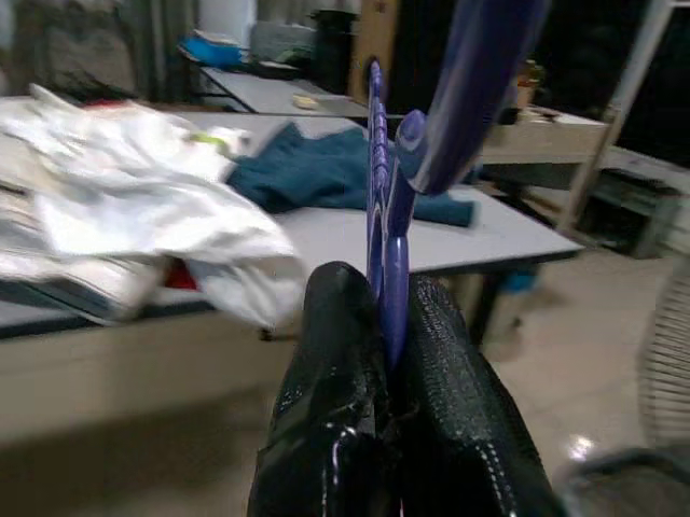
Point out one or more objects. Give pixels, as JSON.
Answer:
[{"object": "hanger", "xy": [378, 184]}]

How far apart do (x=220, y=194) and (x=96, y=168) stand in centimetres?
11.1

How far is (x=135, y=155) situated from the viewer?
1.369 ft

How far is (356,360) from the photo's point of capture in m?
0.062

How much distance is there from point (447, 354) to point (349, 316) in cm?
1.6

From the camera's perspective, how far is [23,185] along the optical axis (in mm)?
371

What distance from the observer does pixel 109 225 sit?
13.29 inches

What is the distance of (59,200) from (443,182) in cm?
39.3

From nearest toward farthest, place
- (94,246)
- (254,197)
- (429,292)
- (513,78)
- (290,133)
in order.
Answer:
(513,78) → (429,292) → (94,246) → (254,197) → (290,133)

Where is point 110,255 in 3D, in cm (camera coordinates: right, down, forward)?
(-16.9, -0.1, 31.6)

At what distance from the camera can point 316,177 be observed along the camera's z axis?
54.6 centimetres

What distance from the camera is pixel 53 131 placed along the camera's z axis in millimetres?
458

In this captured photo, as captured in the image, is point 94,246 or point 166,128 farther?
point 166,128

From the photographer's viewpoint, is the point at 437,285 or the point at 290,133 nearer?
the point at 437,285

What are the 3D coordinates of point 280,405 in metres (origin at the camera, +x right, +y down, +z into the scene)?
(-0.009, 0.021, 0.062)

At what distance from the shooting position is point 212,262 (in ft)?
1.104

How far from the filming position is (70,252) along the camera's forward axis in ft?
1.030

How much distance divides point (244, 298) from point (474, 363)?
30.4 centimetres
